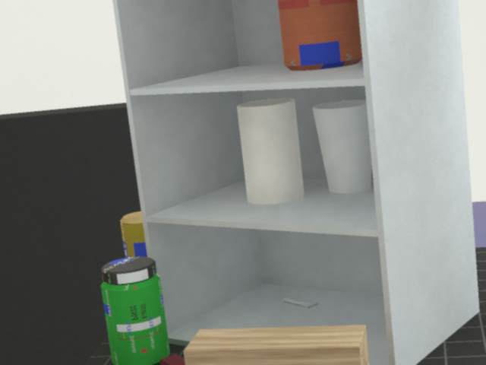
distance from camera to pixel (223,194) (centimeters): 116.9
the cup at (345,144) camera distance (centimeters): 107.7
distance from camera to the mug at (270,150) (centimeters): 107.1
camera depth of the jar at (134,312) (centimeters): 102.6
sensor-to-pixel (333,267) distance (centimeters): 121.2
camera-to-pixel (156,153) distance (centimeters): 110.5
